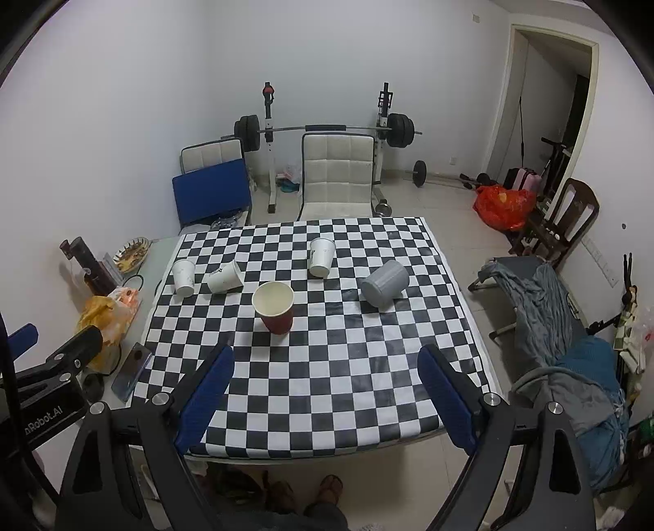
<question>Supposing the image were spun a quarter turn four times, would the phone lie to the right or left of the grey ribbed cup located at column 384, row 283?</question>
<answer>left</answer>
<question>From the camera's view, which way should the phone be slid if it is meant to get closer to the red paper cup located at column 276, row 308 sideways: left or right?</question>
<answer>right</answer>
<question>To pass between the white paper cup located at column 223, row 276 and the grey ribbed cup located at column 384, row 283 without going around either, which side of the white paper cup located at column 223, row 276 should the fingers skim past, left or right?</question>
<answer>right</answer>
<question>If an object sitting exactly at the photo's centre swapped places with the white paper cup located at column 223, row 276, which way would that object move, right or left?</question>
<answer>left</answer>
